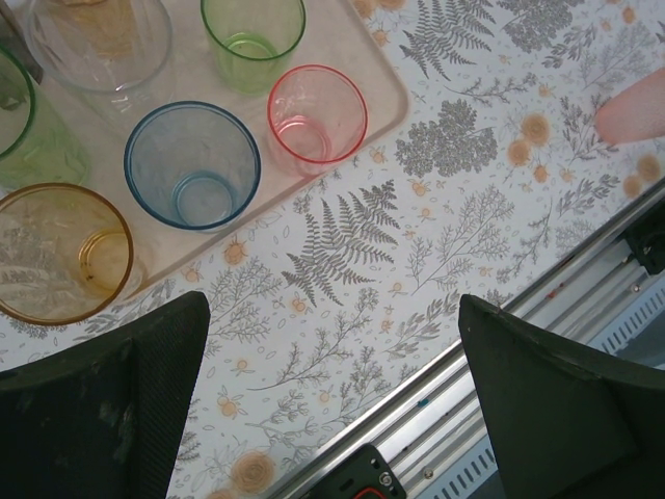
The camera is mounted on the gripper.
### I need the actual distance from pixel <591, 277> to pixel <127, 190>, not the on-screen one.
Roughly 54cm.

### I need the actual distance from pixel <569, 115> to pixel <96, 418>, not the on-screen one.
Roughly 59cm.

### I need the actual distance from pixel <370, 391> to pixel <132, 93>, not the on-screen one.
Roughly 37cm.

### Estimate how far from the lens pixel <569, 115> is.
Roughly 51cm.

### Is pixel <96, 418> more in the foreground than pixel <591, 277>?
Yep.

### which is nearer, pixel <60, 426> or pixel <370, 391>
Pixel <60, 426>.

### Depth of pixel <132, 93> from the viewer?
Roughly 36cm.

